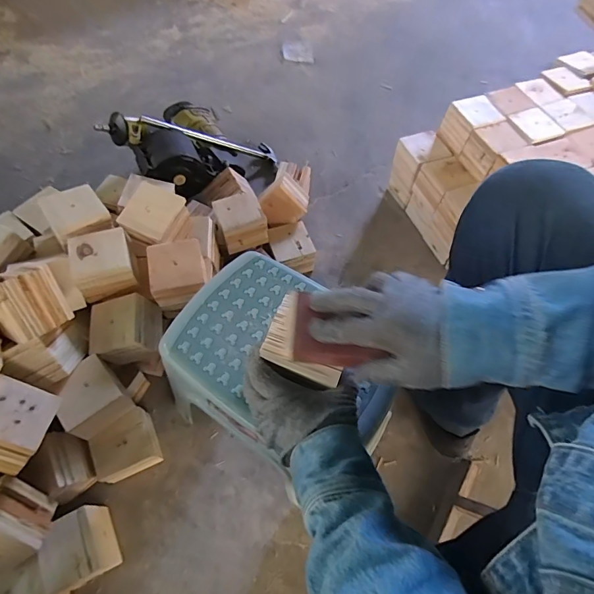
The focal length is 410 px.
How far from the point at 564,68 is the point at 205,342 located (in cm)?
110.9

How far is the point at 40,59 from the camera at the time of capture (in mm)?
1380

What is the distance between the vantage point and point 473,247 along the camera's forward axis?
1.671ft

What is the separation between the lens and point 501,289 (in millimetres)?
377

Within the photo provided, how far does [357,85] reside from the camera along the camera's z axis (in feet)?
4.570

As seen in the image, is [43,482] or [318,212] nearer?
[43,482]

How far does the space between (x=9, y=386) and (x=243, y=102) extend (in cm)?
103.1

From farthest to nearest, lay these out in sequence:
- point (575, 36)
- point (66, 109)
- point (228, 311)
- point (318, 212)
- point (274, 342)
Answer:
point (575, 36) > point (66, 109) > point (318, 212) > point (228, 311) > point (274, 342)

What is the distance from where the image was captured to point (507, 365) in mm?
346

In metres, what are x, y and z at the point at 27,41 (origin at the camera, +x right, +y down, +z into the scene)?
(-0.946, -0.899, 1.437)

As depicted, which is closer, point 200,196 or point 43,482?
point 43,482

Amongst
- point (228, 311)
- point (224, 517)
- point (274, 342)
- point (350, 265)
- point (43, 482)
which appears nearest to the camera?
point (274, 342)

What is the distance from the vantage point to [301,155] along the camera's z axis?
1.193m

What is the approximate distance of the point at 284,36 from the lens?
1.474 metres

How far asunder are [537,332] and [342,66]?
1377 mm

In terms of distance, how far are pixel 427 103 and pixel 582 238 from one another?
3.805 ft

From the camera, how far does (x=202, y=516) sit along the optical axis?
2.391 ft

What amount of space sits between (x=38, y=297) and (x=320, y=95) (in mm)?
1098

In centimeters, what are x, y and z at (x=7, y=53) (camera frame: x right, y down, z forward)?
(-99.8, -83.9, 140.9)

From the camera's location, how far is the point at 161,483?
747mm

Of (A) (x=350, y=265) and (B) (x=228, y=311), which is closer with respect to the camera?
(B) (x=228, y=311)

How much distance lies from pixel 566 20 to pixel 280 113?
4.158ft

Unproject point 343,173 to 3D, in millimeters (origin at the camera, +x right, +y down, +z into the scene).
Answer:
(130, -346, 1146)
